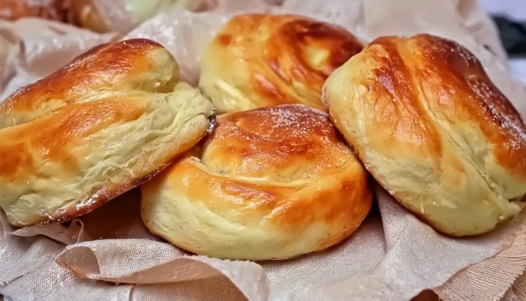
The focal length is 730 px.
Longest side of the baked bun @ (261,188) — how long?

9.9 centimetres

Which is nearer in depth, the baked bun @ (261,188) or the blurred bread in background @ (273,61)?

the baked bun

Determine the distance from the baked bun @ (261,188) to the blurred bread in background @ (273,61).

10.1 centimetres

